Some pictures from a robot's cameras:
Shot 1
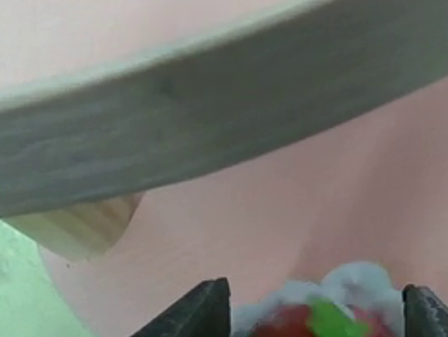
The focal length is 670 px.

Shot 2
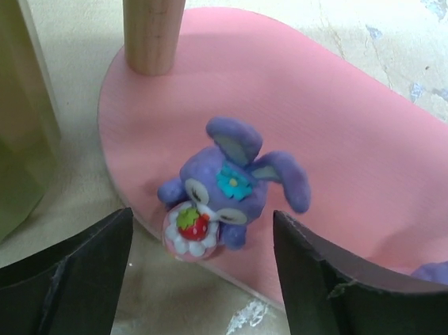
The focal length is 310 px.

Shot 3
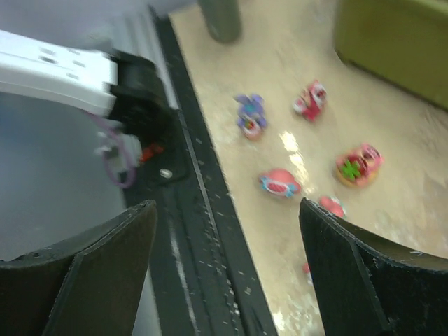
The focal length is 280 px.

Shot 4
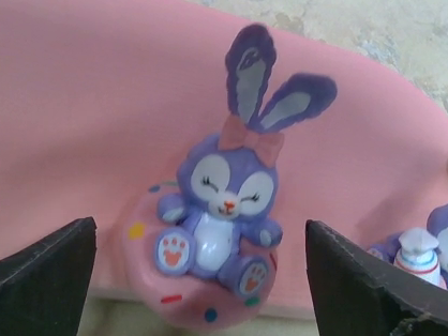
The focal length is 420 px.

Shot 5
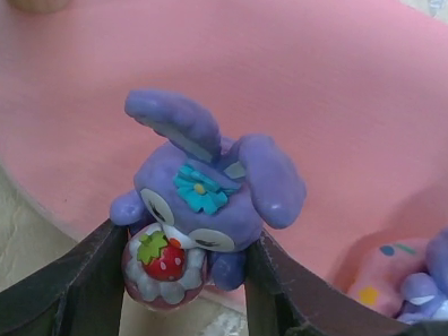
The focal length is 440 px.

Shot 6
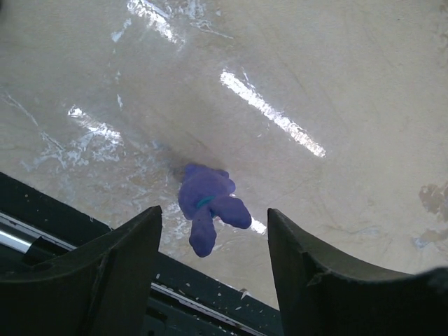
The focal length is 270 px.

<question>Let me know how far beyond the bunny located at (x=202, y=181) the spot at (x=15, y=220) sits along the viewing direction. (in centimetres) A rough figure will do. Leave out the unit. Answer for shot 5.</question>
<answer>7</answer>
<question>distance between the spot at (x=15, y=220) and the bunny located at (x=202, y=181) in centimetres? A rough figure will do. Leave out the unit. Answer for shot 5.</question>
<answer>11</answer>
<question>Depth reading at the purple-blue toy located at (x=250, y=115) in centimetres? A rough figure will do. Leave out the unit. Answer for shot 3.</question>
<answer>41</answer>
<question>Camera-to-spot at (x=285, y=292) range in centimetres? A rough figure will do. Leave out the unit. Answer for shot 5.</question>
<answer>9</answer>
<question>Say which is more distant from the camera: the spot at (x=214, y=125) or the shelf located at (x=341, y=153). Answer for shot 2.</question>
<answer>shelf located at (x=341, y=153)</answer>
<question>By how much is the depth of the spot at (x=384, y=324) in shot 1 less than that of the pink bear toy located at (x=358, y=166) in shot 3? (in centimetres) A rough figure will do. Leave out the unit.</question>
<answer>21</answer>
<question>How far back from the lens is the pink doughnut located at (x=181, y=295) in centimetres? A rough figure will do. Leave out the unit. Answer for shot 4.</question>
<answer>14</answer>
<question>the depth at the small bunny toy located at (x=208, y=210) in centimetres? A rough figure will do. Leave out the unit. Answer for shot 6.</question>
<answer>15</answer>
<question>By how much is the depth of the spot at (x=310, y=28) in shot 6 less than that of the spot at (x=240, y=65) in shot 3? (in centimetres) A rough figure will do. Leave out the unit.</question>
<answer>28</answer>
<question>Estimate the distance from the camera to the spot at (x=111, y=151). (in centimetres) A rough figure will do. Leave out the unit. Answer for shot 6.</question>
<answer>21</answer>
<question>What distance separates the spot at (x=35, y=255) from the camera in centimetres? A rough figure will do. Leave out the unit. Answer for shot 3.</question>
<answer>7</answer>
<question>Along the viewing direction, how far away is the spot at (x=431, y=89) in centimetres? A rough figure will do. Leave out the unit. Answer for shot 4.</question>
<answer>35</answer>
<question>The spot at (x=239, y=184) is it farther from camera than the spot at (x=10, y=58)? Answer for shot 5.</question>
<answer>No.</answer>
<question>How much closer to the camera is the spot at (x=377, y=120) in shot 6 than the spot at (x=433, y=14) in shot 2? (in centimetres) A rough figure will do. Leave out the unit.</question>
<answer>9</answer>
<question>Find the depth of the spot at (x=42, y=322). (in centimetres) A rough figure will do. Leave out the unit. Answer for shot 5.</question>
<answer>7</answer>
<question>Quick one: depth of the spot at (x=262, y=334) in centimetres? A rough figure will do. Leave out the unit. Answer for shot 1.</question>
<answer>13</answer>
